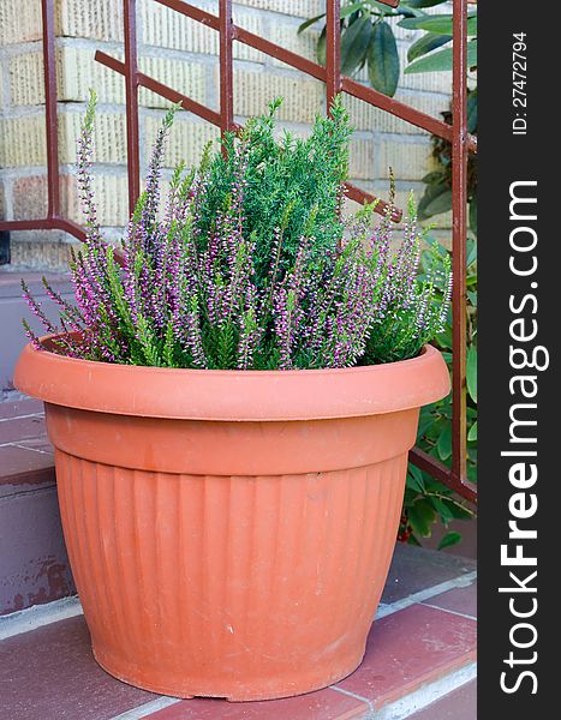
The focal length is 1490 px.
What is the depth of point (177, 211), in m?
1.427
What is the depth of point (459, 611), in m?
1.606
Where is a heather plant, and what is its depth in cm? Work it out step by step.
Position in the image: (246, 263)
Opposite edges: (23, 285), (448, 267)
Apparent span = √((448 − 23)² + (285 − 267)²) = 425 px
Physical span ≈ 40.3 cm
Depth = focal length × physical span ÷ apparent span = 1490 × 40.3 ÷ 425 = 141.3 cm
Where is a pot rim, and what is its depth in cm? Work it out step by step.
Position in the image: (231, 389)
Opposite edges: (15, 382), (447, 393)
Apparent span = √((447 − 15)² + (393 − 382)²) = 432 px
Physical span ≈ 38.2 cm
Depth = focal length × physical span ÷ apparent span = 1490 × 38.2 ÷ 432 = 131.8 cm
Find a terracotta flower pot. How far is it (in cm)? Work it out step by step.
Position in the image: (228, 515)
Opposite edges: (63, 515), (398, 515)
Apparent span = 398 − 63 = 335 px
Physical span ≈ 30.7 cm
Depth = focal length × physical span ÷ apparent span = 1490 × 30.7 ÷ 335 = 136.5 cm
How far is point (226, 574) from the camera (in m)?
1.360
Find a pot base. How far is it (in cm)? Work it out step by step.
Position in the image: (222, 687)
Opposite edges: (97, 663), (352, 672)
Apparent span = √((352 − 97)² + (672 − 663)²) = 255 px
Physical span ≈ 24.1 cm
Depth = focal length × physical span ÷ apparent span = 1490 × 24.1 ÷ 255 = 140.8 cm
